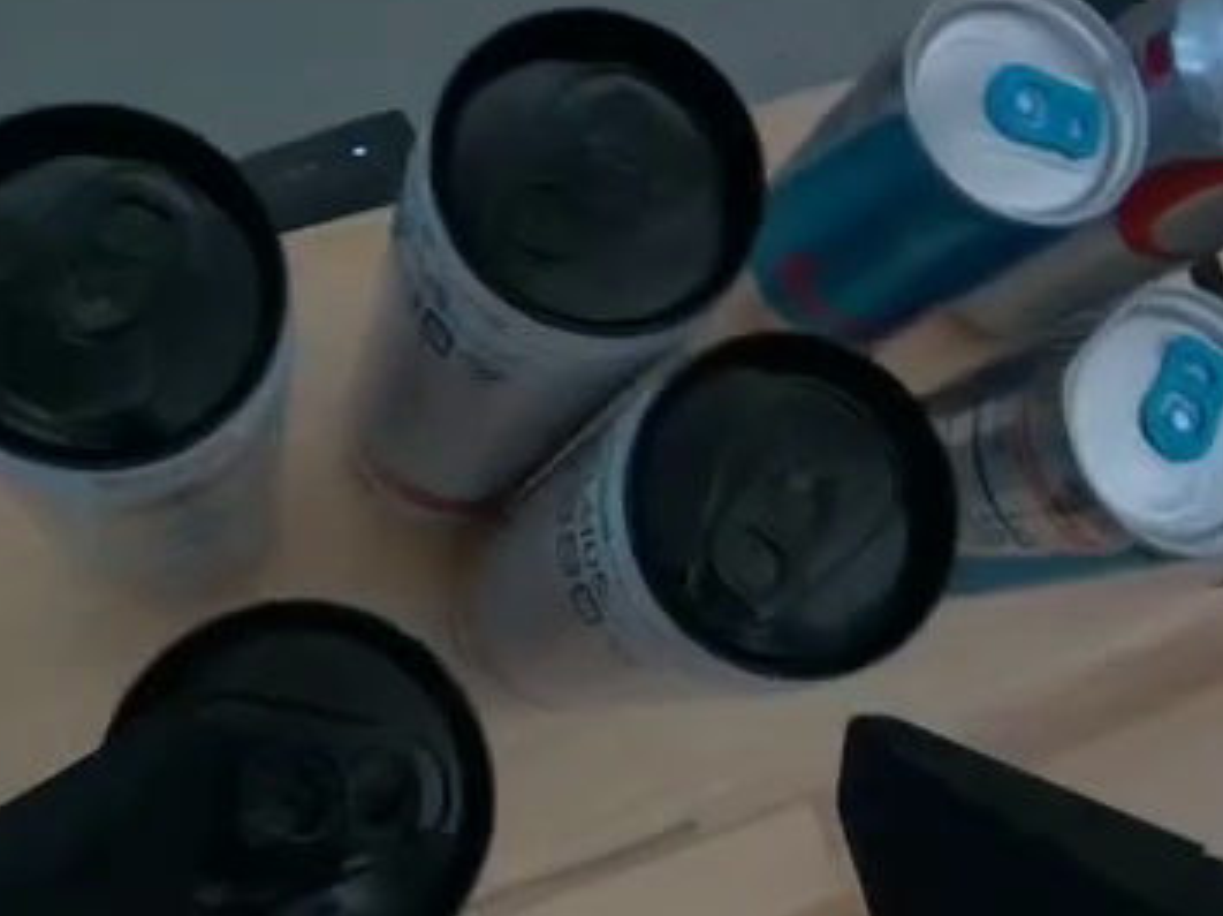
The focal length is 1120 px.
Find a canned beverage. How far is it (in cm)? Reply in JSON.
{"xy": [585, 178], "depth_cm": 17.3}
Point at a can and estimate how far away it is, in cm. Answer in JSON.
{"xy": [91, 271], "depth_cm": 15.8}
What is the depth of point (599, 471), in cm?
17.7
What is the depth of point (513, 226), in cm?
17.0
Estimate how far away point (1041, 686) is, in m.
0.507
